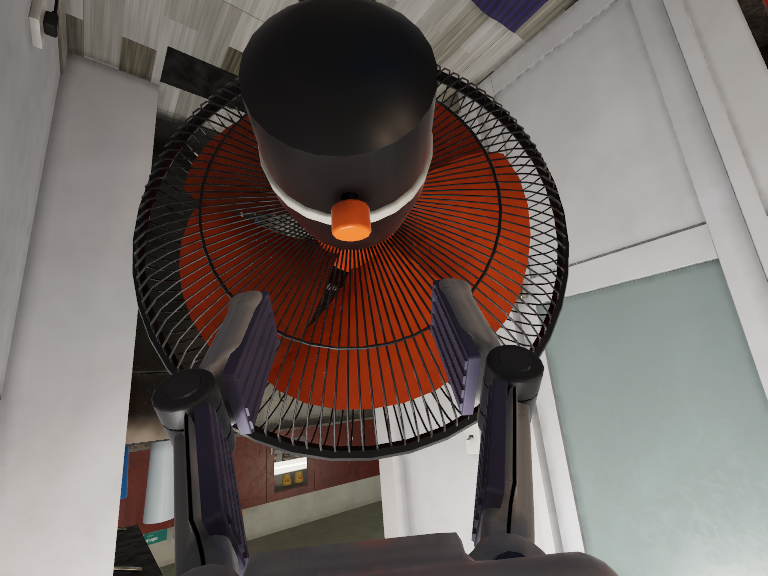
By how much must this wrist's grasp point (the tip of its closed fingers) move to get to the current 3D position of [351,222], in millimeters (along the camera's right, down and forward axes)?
(-7, -50, 65)

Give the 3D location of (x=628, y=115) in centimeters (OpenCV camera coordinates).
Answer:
(71.9, -50.7, 110.3)

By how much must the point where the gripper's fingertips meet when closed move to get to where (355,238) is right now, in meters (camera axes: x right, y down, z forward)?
(-0.006, -0.043, 0.080)

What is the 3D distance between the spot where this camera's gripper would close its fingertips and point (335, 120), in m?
0.104

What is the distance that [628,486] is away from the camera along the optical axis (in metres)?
1.013

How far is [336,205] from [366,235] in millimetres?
23

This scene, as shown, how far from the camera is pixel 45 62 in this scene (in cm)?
101.1

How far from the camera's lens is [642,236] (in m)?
1.043

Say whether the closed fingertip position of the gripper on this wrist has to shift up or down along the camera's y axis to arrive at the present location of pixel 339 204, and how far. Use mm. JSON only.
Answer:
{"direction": "up", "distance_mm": 60}

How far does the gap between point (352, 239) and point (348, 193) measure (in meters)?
0.026

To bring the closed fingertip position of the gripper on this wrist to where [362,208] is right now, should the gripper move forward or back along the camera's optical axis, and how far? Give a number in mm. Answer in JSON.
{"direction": "forward", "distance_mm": 70}

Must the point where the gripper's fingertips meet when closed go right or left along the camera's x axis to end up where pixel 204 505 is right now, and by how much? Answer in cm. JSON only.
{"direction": "left", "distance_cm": 2.3}

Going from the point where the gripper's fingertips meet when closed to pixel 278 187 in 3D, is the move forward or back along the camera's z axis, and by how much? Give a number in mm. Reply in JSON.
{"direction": "forward", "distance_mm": 103}

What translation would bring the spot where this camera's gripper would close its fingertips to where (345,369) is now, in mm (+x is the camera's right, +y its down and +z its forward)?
(-25, 61, 215)

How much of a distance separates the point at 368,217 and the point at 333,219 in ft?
0.063

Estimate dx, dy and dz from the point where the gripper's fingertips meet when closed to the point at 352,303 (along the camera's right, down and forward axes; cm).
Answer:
(-2.1, 0.0, 23.7)

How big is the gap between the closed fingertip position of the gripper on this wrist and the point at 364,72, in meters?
0.125

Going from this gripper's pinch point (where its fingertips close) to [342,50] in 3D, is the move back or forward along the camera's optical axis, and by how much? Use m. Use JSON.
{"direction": "forward", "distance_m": 0.046}

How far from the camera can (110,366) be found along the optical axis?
112.8 cm

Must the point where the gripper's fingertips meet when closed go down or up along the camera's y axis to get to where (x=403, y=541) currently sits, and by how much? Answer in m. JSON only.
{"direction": "down", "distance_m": 0.023}
